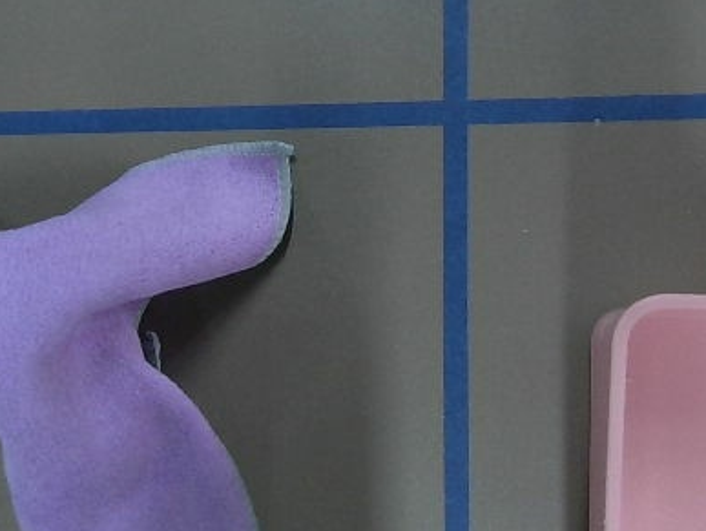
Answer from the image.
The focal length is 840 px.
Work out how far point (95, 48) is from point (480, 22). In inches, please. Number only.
6.5

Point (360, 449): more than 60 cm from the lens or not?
no

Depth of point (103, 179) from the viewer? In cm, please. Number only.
36.6

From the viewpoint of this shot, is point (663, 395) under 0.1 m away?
no

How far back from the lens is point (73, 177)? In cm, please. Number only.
36.7

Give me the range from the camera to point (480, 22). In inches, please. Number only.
13.6

